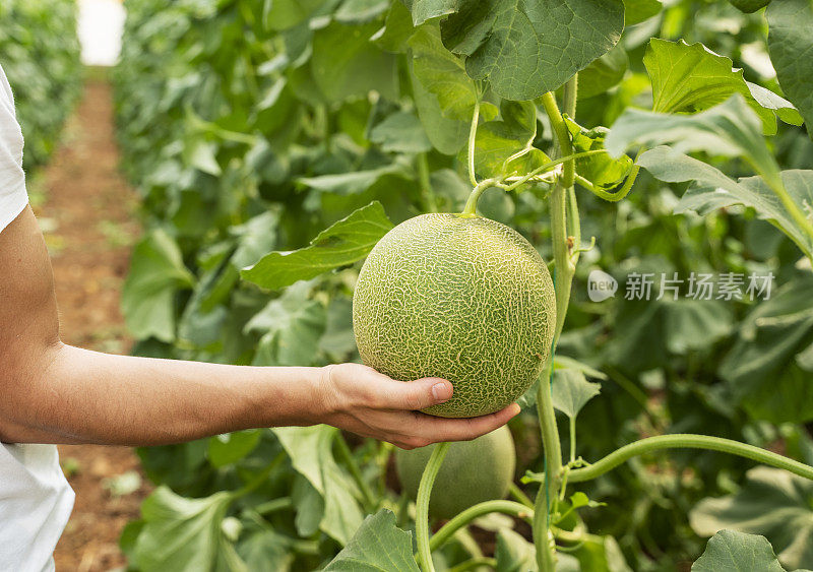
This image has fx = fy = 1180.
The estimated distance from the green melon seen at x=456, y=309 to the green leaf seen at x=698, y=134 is 25.5 cm.
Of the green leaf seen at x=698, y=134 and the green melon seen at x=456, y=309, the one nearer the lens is the green leaf.
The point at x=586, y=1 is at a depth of 97.4 cm.
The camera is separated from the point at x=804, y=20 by 99.7 cm.
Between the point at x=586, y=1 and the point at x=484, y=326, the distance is 28.1 cm.
